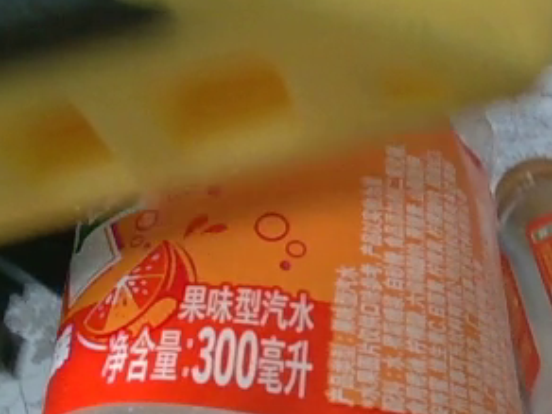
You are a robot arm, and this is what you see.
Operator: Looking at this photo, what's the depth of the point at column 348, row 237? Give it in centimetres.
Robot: 8.0
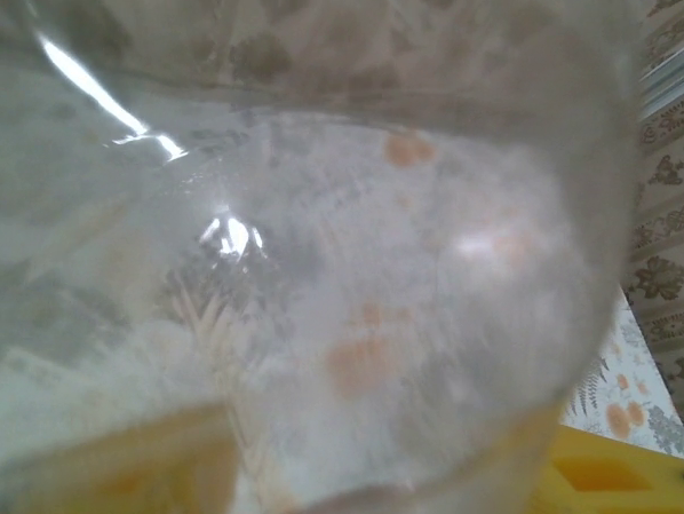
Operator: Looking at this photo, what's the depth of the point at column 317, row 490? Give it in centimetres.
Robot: 32.9
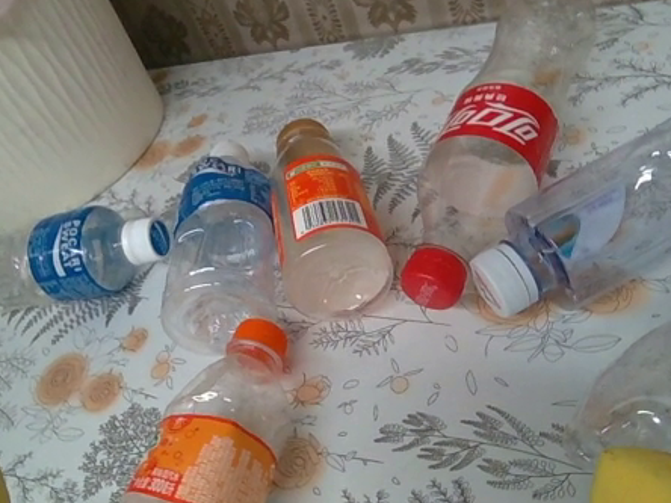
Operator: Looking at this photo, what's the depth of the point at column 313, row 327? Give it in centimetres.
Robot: 34.1
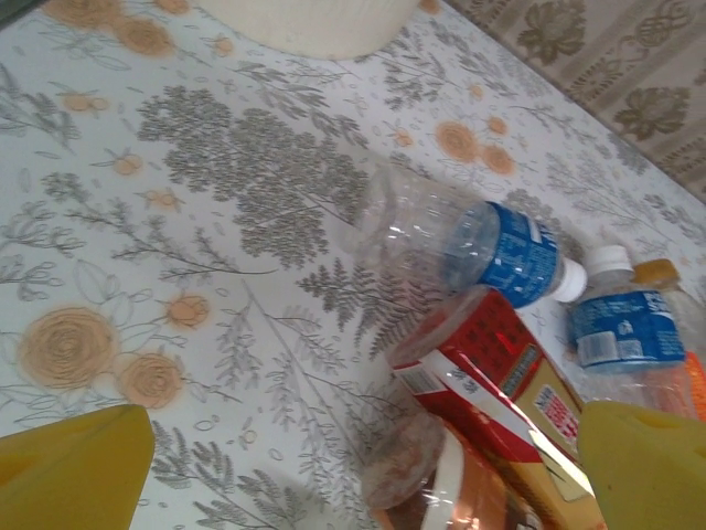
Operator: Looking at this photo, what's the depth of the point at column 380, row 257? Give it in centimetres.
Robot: 25.3
